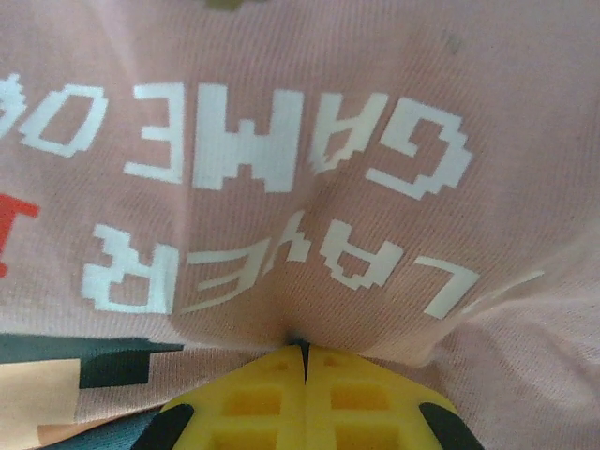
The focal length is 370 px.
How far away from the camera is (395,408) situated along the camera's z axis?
6.2cm

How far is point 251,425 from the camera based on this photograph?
0.059m

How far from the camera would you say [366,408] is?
7.1 centimetres

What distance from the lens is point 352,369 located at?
0.076m

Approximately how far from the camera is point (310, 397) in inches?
2.60

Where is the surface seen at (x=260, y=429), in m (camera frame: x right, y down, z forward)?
(-0.007, 0.033, 0.059)

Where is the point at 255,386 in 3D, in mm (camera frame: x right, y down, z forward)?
(-9, 31, 71)

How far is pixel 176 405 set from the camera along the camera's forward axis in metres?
0.064

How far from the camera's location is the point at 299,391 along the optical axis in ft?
0.223

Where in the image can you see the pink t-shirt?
(280, 234)

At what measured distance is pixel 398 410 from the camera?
62 mm
